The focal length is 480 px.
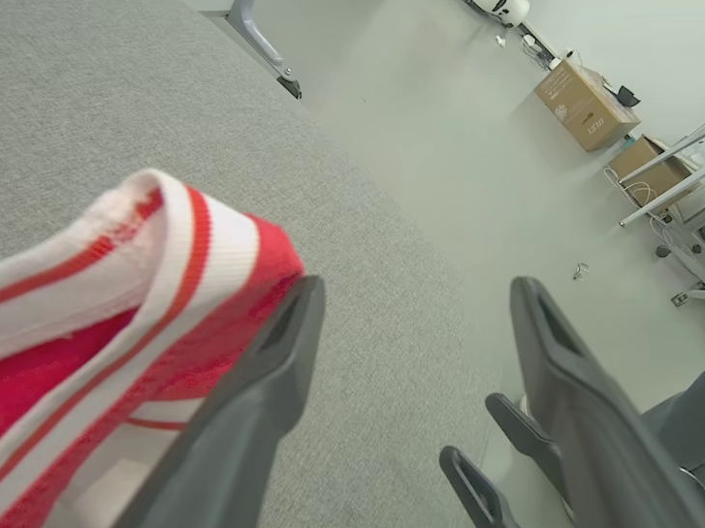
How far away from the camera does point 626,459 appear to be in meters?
0.062

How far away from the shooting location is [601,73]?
11.040 ft

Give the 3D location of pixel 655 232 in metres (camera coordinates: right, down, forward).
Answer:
(1.890, -0.202, 2.759)

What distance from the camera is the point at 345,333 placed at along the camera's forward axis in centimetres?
31.6

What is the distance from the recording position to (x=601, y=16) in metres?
3.233

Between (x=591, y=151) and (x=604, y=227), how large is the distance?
0.800 meters

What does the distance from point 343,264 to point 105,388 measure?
0.260m

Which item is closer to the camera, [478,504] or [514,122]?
[478,504]

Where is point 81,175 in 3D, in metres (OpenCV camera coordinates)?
(-0.145, -0.048, 0.268)

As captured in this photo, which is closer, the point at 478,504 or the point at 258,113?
the point at 478,504

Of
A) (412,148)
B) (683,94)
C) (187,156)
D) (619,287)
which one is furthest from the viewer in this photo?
(683,94)

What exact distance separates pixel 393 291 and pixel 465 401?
103mm

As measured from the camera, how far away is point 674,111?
10.508 ft

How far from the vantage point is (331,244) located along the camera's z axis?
0.359m

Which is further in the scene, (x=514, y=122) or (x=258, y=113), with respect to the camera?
(x=514, y=122)

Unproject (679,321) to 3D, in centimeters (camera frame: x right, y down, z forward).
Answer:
(160.2, 28.1, 214.4)

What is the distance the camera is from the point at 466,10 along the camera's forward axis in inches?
127.05

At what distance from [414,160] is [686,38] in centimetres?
273.7

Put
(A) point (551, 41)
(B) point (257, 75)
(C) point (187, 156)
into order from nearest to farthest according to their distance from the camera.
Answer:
(C) point (187, 156) → (B) point (257, 75) → (A) point (551, 41)

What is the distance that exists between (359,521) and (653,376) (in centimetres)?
186.4

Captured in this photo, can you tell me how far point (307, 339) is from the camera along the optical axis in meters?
0.091

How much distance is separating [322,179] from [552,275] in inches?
61.10

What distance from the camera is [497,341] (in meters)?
0.440
